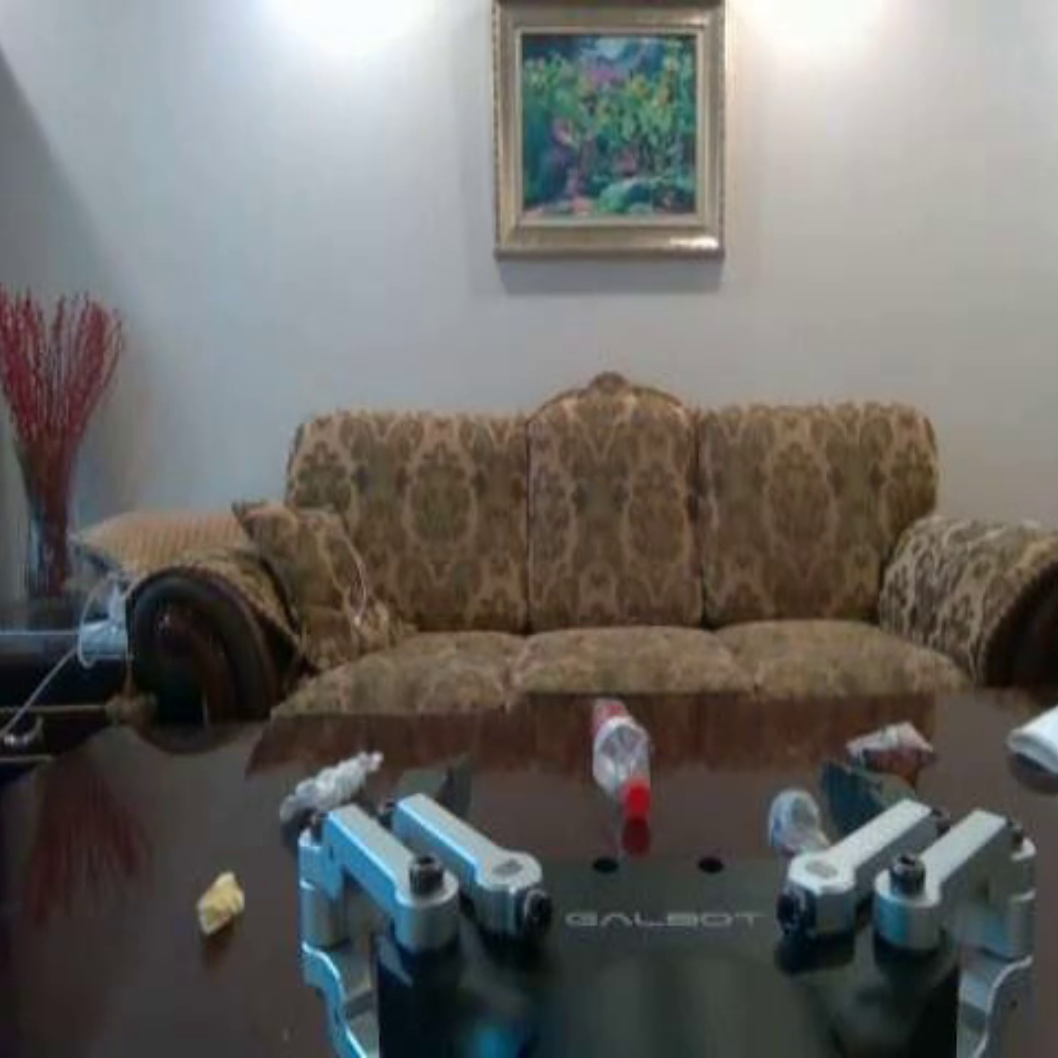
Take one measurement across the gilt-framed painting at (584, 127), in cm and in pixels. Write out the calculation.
Physical size ≈ 78.4 cm
Edges: (497, 127), (724, 127)
Size in the image = 724 − 497 = 227 px
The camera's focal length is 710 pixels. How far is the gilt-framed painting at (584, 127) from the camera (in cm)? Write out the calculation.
Distance from the camera = focal length × physical size ÷ size in the image = 710 × 78.4 ÷ 227 = 245.2 cm
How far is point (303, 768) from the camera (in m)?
1.012
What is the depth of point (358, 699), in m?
1.566
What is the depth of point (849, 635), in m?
1.907
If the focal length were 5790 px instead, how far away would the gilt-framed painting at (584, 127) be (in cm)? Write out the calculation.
Distance from the camera = focal length × physical size ÷ size in the image = 5790 × 78.4 ÷ 227 = 1999.7 cm
